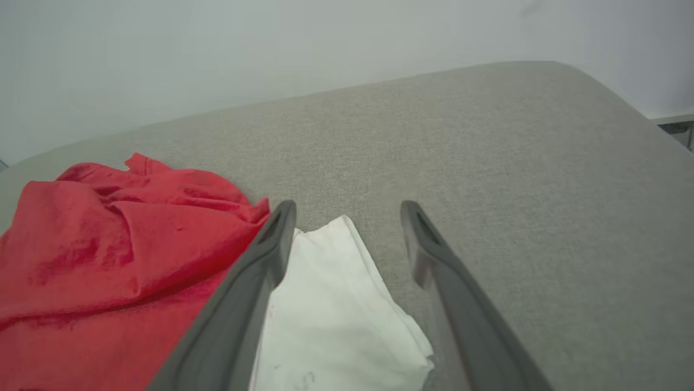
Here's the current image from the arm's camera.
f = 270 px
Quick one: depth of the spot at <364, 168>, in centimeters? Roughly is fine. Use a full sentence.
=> The depth of the spot at <364, 168> is 27 centimeters.
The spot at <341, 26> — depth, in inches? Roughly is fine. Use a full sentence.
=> The camera sees the spot at <341, 26> at a depth of 19 inches.
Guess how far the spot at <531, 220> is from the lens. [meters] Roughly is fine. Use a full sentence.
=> The range from the camera to the spot at <531, 220> is 0.20 meters.
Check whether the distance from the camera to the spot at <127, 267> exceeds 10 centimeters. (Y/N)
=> Y
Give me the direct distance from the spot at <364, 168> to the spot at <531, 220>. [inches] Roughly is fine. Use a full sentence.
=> Measured in 3D, the distance from the spot at <364, 168> to the spot at <531, 220> is 6 inches.
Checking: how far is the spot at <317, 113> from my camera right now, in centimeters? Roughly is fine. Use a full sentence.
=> Relative to the camera, the spot at <317, 113> sits at a depth of 36 centimeters.
